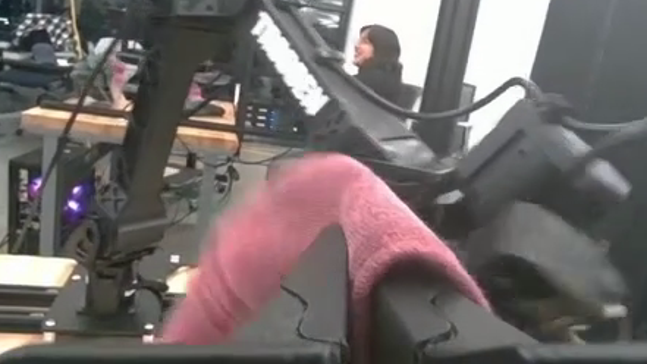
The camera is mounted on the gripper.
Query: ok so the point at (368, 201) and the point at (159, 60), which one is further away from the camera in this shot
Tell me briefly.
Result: The point at (159, 60) is further away.
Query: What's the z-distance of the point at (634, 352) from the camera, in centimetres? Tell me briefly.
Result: Depth: 3.7 cm.
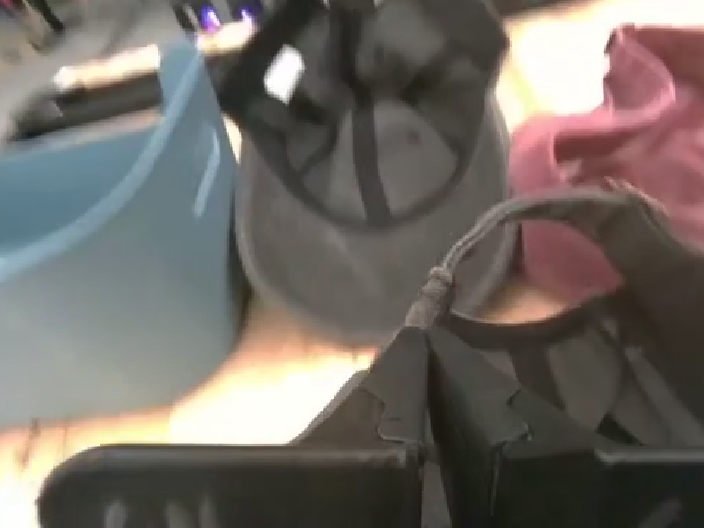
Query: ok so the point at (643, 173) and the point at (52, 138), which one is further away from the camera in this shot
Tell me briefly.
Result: The point at (52, 138) is further away.
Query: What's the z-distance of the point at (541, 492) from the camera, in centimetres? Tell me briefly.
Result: Depth: 4.7 cm.
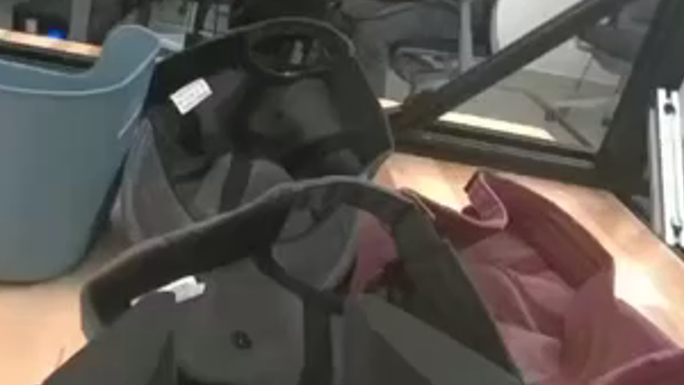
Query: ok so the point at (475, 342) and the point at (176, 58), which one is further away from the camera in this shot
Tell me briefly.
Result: The point at (176, 58) is further away.
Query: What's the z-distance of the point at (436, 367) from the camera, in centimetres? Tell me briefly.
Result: Depth: 8.3 cm.
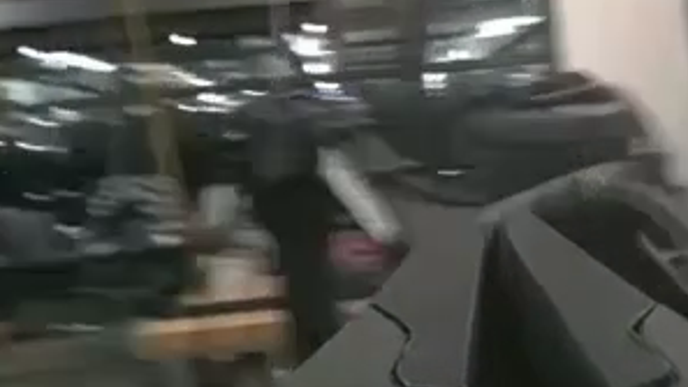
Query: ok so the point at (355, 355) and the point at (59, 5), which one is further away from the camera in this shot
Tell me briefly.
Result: The point at (59, 5) is further away.
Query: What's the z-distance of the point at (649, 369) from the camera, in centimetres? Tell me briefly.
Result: Depth: 6.2 cm.
